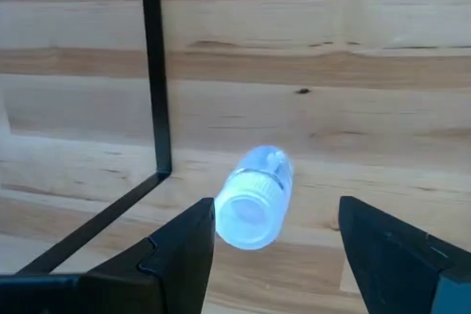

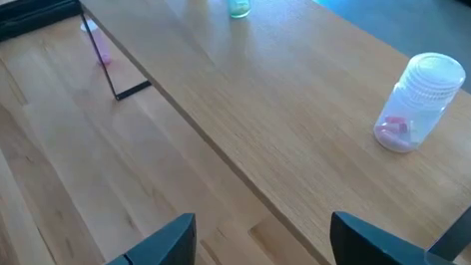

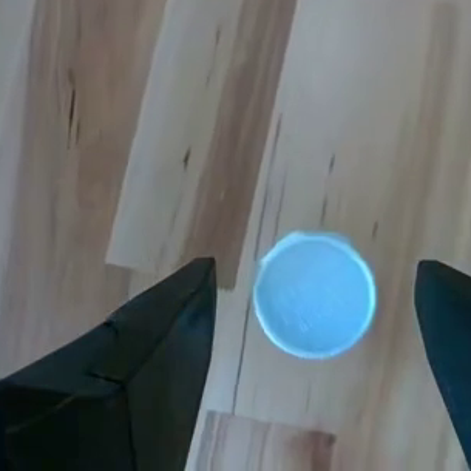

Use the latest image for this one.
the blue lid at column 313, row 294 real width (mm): 27
